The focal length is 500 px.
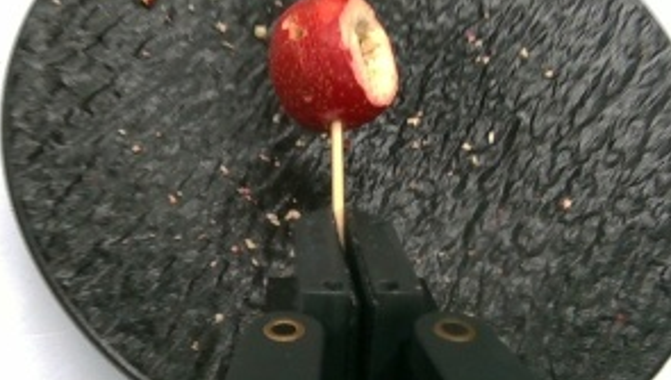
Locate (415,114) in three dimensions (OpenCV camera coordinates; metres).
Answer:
(0.025, -0.024, 0.164)

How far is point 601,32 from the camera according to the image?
182mm

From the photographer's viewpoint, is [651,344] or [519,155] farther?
[519,155]

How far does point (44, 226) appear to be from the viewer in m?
0.113

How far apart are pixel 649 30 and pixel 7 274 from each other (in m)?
0.217

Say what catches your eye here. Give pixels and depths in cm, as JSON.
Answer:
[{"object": "thin wooden skewer", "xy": [335, 178], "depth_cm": 10.8}]

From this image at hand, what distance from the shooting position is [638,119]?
168mm

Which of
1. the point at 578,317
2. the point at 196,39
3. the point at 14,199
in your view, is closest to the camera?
the point at 14,199

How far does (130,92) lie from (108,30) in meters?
0.022

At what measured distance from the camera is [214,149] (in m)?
0.144

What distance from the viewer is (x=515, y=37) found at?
18.3 centimetres

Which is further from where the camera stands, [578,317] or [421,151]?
[421,151]

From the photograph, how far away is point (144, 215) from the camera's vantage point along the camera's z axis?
0.413 ft

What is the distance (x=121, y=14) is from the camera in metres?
0.151

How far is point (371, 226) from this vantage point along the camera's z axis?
3.91 inches

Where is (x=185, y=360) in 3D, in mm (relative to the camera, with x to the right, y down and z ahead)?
(-34, 39, 107)

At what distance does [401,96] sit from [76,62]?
0.330 ft

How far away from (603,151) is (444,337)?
0.121m
